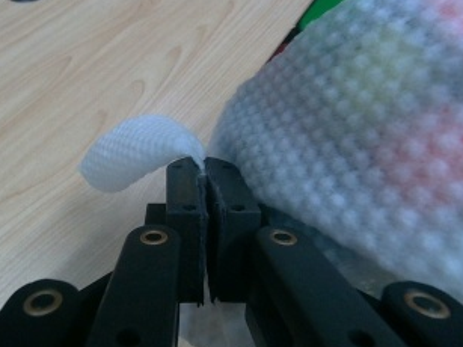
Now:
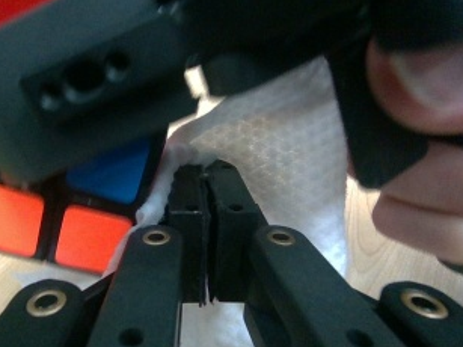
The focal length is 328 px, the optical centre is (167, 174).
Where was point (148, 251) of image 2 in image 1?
on the gripper
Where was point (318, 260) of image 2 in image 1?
on the gripper
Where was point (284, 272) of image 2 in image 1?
on the gripper
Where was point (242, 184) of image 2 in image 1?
on the gripper
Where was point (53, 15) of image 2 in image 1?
out of view
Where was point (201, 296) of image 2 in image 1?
on the gripper
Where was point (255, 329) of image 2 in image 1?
on the gripper
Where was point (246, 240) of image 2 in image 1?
on the gripper
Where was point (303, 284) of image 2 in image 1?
on the gripper
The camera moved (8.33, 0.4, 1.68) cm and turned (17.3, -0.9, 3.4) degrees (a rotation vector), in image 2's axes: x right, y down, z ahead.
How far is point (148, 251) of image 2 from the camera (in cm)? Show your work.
In image 1: it moves with the camera, so can't triangulate
Depth ≈ 8.0 cm
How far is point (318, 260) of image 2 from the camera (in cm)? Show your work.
In image 1: it moves with the camera, so can't triangulate
Depth ≈ 7.5 cm
